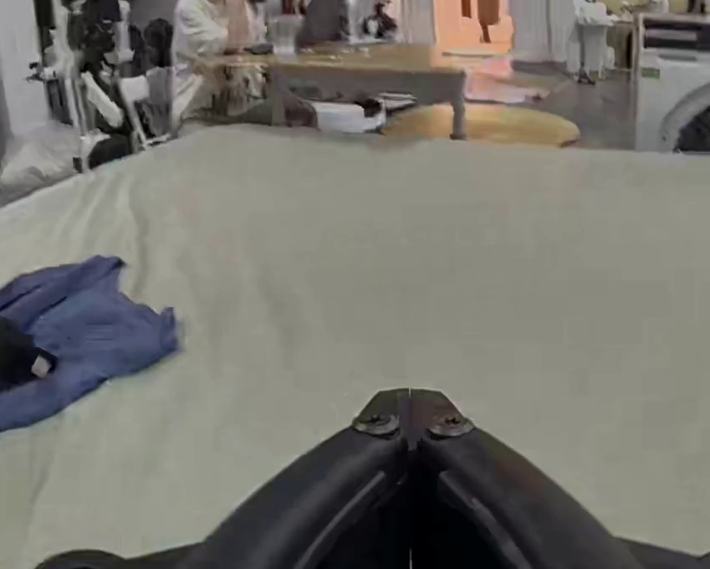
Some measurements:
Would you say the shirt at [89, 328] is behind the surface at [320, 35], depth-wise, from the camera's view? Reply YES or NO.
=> NO
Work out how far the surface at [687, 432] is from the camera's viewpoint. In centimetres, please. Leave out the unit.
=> 26.9
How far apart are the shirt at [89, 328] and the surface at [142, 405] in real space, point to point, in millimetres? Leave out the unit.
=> 148
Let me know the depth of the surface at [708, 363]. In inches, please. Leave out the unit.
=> 12.4
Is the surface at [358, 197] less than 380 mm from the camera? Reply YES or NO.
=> NO
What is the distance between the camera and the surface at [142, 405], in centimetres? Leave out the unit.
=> 36.5
